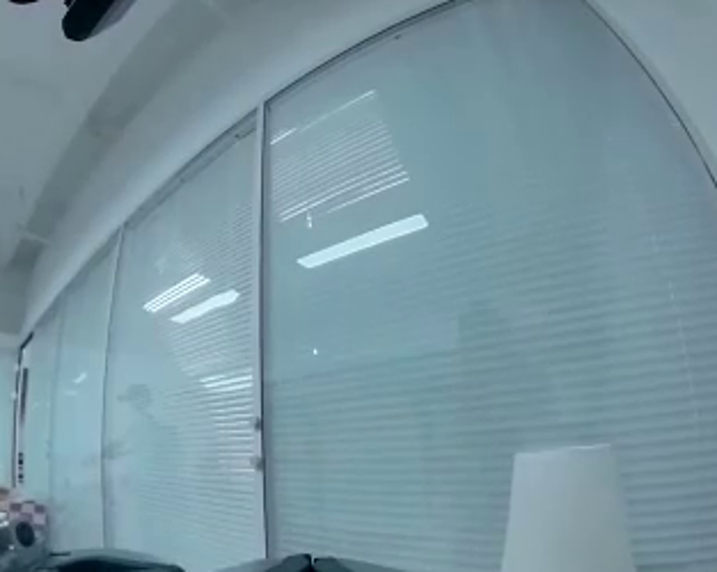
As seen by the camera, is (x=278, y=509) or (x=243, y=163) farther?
(x=243, y=163)

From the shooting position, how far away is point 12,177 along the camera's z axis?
86.61 inches

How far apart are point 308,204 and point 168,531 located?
3.806 feet

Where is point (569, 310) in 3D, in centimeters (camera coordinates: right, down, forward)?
(38.3, 2.8, 59.9)

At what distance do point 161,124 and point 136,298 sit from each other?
3.860ft

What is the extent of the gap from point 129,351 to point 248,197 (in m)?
0.850

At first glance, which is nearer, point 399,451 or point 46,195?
point 399,451

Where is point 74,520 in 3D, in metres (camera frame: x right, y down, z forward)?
(-1.585, 1.222, 1.229)

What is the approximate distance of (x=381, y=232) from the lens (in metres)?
0.851

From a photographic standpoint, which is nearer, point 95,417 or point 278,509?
point 278,509

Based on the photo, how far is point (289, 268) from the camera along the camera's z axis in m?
0.954

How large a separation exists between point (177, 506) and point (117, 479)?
19.28 inches

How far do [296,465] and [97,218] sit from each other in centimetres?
236.2

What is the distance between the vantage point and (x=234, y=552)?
70.3cm

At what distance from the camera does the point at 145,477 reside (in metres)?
0.991

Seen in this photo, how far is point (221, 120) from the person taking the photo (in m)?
1.481

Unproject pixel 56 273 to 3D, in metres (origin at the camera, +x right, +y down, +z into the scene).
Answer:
(-2.612, -0.269, 2.435)

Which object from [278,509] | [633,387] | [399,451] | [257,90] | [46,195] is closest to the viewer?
[633,387]

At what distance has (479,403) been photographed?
60.7cm

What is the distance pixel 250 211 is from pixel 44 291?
2.932m

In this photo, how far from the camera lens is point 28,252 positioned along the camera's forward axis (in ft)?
10.640

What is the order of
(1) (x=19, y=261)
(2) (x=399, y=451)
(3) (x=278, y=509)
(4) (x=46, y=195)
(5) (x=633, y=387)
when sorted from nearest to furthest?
(5) (x=633, y=387) → (2) (x=399, y=451) → (3) (x=278, y=509) → (4) (x=46, y=195) → (1) (x=19, y=261)

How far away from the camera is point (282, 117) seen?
123.7 centimetres
